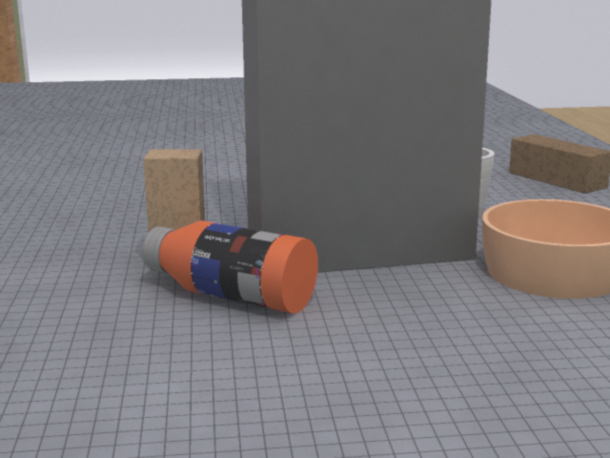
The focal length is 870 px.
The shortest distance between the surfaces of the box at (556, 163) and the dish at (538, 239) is 16.1 centimetres.
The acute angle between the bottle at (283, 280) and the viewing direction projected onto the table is 62°.
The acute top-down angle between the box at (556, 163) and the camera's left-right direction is 55°.
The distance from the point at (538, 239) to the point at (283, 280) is 23.0 centimetres.
